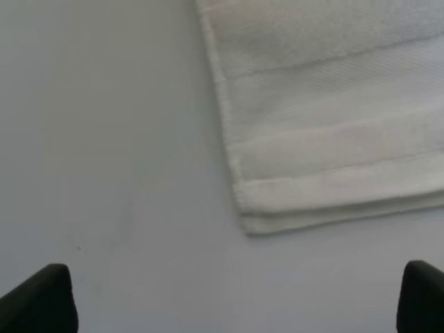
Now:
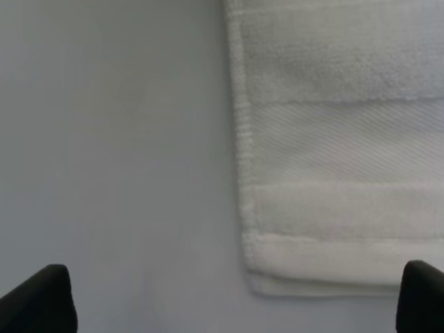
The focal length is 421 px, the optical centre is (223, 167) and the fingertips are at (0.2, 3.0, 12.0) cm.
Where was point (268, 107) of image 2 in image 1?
[238, 79]
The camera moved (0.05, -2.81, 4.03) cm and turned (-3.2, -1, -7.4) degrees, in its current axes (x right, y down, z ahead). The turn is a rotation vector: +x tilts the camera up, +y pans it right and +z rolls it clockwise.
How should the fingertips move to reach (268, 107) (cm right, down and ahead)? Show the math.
In image 1: (238, 79)
Lens distortion: small
Without the rotation = (238, 79) rotated by (3.2, 1, 7.4) degrees = (258, 57)
Disparity in y = 57 − 107 = -50 px
Pixels from centre = 57 − 167 = -110 px
Depth = (focal length × move down − pixels from centre × move ahead) ÷ disparity = (421 × (-2.81) − (-110) × 4.03) ÷ (-50) = (-1183.01 − (-443.3)) ÷ (-50) = -739.71 ÷ (-50) = 14.8 cm
Right of the camera = (x − centre x) × depth ÷ focal length = (268 − 223) × 14.8 ÷ 421 = 1.6 cm
Down from the camera = (y − centre y) × depth ÷ focal length = (107 − 167) × 14.8 ÷ 421 = -2.1 cm
Offset = (right, down, depth) − fingertips = (1.6, -2.1, 14.8) − (0.2, 3.0, 12.0) = (1.4, -5.1, 2.8) cm
If I closed now, would that point be between the fingertips? no
